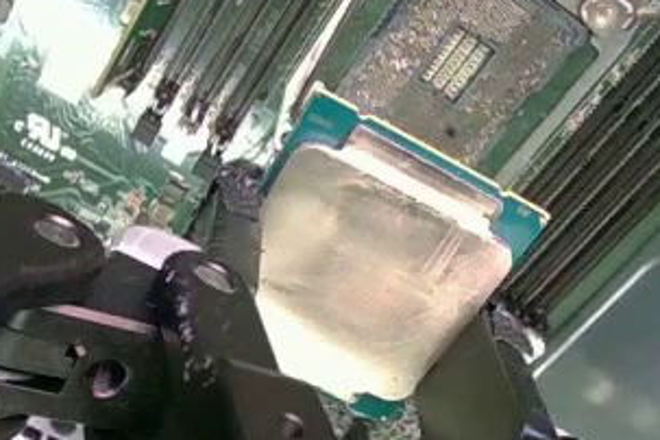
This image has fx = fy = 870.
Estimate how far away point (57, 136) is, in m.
0.270
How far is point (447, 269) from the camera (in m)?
0.145
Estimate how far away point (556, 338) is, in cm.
30.5
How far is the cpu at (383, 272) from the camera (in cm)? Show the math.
Actual size ≈ 4.1 cm
Edges: (262, 206), (468, 319)
Size in the image = √((468 − 262)² + (319 − 206)²) = 235 px
Depth = focal length × actual size ÷ size in the image = 870 × 4.1 ÷ 235 = 15.2 cm
